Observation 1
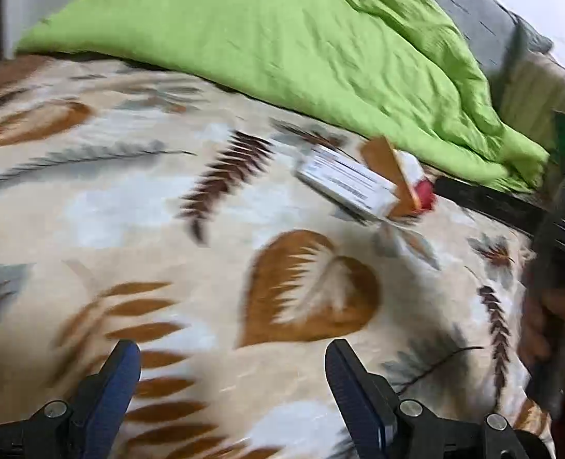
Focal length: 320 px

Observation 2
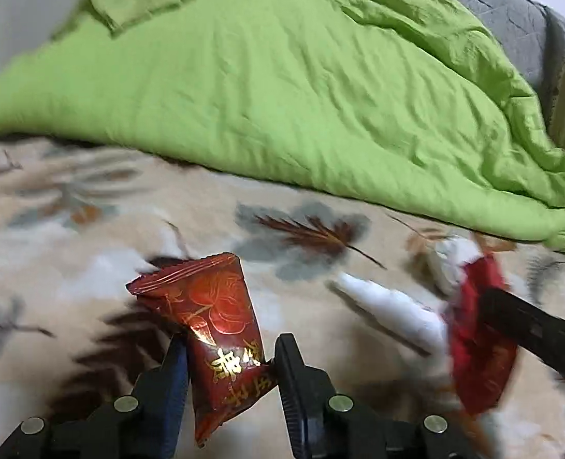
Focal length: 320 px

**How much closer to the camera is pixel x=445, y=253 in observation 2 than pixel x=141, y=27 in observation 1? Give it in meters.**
0.19 metres.

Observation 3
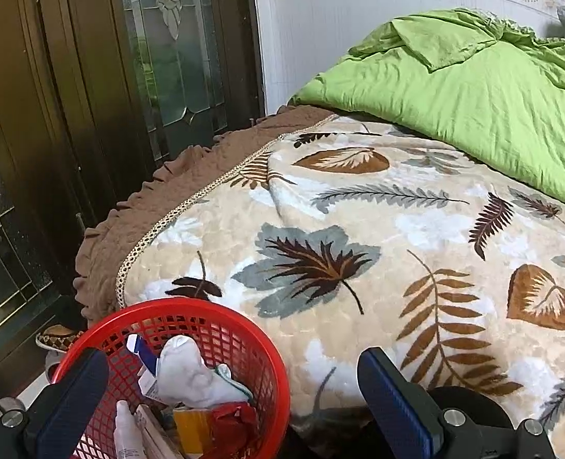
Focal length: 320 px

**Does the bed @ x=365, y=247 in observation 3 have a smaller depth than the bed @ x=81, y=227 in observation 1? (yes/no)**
No.

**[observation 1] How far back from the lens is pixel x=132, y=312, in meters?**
0.18 metres.

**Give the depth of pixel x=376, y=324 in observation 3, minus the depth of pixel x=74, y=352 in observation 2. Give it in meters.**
0.13 metres.

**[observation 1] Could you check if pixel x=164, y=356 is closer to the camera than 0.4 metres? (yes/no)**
Yes.

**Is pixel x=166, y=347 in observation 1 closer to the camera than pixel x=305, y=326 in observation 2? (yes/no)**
Yes.

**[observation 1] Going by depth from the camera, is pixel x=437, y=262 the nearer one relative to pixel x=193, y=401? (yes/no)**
No.

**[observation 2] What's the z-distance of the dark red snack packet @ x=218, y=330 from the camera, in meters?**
0.10 metres.

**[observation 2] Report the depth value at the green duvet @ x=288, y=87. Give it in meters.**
0.40 metres.

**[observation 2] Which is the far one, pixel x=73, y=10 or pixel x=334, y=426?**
Pixel x=73, y=10.

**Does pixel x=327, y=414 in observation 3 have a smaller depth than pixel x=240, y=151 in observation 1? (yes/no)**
Yes.

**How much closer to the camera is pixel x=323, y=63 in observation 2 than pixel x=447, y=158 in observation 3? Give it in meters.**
0.18 metres.

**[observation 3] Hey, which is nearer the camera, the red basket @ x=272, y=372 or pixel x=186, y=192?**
The red basket @ x=272, y=372.

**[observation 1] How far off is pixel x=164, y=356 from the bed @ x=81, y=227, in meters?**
0.13 metres.

